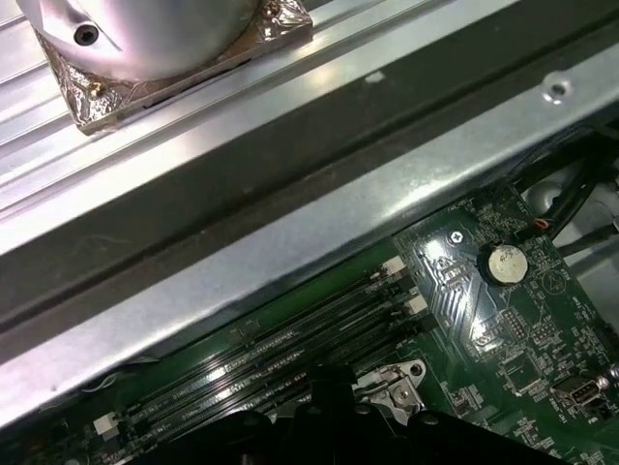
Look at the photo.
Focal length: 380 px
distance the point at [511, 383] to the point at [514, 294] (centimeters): 4.4
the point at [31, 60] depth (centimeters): 25.1
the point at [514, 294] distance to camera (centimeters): 19.6
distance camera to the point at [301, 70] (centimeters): 24.7
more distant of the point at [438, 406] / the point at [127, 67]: point at [127, 67]
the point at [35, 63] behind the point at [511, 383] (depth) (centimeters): 6.2
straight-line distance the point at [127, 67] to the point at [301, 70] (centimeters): 10.6
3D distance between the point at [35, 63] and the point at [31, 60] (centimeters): 0.4
